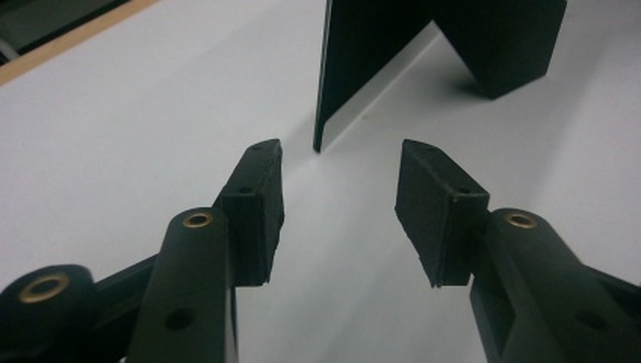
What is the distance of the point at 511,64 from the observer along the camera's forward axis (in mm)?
200

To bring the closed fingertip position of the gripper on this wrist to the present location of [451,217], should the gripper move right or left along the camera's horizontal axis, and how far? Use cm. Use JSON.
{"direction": "right", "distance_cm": 2.7}

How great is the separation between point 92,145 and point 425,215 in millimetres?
235

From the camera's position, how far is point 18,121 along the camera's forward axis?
25.5cm

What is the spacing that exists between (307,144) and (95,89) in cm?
19.7

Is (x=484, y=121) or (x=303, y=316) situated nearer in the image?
(x=303, y=316)

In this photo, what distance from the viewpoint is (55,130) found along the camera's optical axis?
0.797 feet

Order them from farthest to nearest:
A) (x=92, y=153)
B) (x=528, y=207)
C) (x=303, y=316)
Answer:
(x=92, y=153), (x=528, y=207), (x=303, y=316)

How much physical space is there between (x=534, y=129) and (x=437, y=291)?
120 millimetres

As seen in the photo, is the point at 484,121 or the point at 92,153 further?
the point at 92,153

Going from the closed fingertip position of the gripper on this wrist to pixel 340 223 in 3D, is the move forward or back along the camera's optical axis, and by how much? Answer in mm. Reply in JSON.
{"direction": "forward", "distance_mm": 62}

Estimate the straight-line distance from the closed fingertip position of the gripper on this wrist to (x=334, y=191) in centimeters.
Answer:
7.5

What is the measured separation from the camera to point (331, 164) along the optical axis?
0.637 ft

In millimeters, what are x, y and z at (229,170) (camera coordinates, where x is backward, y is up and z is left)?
(-200, 7, 56)

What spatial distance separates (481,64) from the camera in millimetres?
189

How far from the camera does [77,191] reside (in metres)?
0.203

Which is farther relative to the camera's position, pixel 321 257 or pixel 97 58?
pixel 97 58

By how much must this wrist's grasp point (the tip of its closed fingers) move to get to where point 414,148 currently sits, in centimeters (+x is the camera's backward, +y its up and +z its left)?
(0.5, 0.6, -2.5)

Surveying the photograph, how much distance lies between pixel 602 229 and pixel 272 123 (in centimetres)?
18.8

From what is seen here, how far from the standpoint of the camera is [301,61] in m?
0.262

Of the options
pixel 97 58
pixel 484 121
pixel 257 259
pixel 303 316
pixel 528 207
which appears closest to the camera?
pixel 257 259

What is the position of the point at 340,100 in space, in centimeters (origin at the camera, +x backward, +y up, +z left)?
(-17.7, 4.4, -1.1)

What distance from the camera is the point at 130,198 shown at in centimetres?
19.5

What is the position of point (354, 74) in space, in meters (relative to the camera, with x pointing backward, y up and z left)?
(-0.174, 0.057, -0.018)

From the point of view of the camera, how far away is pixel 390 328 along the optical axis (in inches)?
5.33

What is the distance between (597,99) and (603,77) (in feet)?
0.079

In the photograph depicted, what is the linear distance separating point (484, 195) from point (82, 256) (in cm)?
19.5
